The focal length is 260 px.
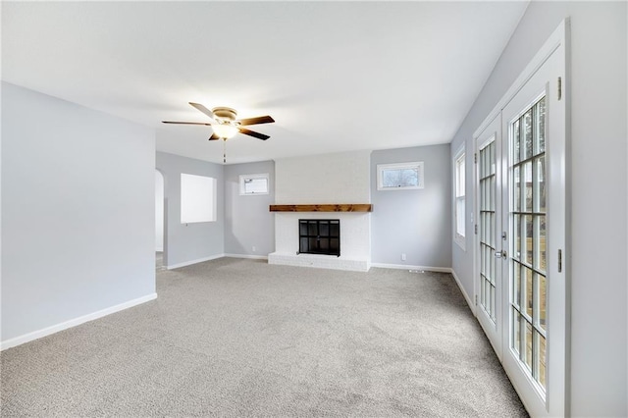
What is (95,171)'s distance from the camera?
3068mm

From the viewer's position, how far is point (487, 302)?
2.57 m

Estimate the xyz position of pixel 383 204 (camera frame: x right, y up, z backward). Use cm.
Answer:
(143, 9, -545)

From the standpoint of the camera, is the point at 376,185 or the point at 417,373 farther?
the point at 376,185

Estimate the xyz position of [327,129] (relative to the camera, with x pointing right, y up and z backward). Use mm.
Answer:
(197, 1189, -3936)

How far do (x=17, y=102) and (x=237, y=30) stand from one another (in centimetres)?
239

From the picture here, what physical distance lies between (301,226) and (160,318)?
11.4 ft

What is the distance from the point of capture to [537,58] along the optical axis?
4.58 feet

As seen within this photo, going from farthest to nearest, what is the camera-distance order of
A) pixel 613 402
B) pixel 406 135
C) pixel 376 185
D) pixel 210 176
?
pixel 210 176 → pixel 376 185 → pixel 406 135 → pixel 613 402

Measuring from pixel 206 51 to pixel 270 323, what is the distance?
260 cm

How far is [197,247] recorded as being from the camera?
20.2 ft

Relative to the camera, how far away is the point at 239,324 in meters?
2.86

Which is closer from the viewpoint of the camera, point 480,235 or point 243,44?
point 243,44

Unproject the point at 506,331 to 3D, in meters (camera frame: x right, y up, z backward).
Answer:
(1.41, -0.90, -1.94)

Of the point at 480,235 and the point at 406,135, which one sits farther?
the point at 406,135

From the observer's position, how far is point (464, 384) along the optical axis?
1.84 metres

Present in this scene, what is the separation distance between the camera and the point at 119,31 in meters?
1.74

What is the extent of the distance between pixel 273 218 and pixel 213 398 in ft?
15.9

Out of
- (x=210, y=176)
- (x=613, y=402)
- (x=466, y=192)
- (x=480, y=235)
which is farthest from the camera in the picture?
(x=210, y=176)

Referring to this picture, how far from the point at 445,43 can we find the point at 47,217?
155 inches

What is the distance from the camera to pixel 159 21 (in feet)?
5.39

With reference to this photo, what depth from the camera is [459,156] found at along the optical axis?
4055 mm

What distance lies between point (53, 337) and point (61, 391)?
115cm
